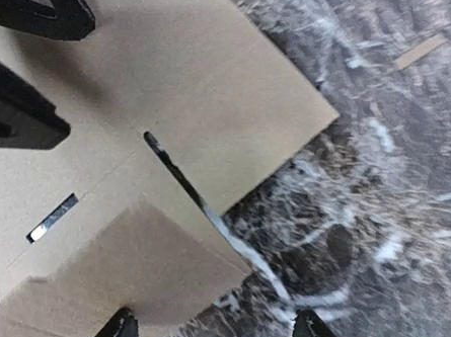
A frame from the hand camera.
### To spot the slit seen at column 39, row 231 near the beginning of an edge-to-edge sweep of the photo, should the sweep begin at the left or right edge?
Left

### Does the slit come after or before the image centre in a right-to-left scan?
After

